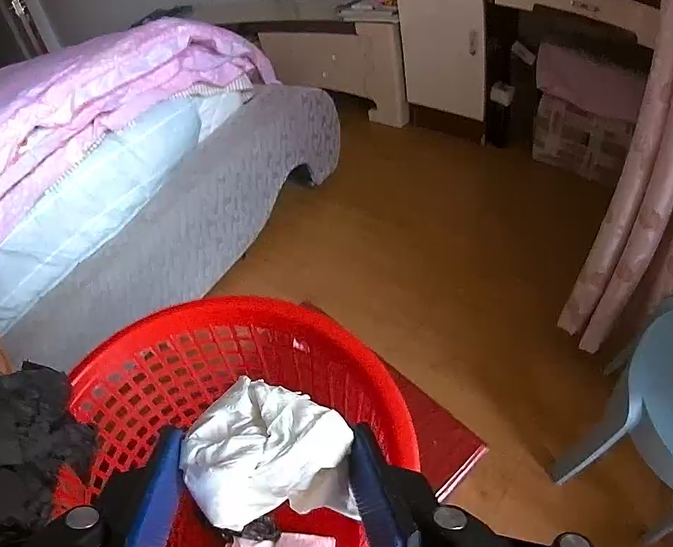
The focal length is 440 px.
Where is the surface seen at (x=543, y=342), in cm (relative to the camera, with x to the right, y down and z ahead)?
(43.4, 12.7, 82.2)

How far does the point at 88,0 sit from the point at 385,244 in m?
3.272

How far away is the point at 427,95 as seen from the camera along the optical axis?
1369 millimetres

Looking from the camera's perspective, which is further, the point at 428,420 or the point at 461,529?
the point at 428,420

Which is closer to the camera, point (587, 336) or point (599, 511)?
point (599, 511)

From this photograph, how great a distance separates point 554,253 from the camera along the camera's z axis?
991 millimetres

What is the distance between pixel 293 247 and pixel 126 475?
3.354ft

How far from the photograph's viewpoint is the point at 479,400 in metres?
0.756

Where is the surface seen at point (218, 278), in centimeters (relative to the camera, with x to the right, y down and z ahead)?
(-28.2, 1.0, 101.8)

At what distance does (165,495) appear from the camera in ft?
0.274

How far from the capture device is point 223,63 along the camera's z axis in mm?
974

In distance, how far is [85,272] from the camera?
29.74 inches

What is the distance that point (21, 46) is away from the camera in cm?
269.5

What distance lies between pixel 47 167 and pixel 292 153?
0.598 meters

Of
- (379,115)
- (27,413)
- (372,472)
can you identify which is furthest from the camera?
(379,115)

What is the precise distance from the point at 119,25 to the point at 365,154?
2556mm

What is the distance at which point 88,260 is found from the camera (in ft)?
2.544

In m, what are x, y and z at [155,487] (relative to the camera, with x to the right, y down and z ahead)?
(-0.038, 0.046, 0.079)

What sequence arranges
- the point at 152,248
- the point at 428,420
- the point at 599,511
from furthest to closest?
1. the point at 152,248
2. the point at 599,511
3. the point at 428,420

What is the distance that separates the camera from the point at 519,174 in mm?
1230

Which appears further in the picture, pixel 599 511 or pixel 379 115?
pixel 379 115

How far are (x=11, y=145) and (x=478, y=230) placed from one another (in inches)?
41.95

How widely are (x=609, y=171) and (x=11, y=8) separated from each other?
4.201 metres
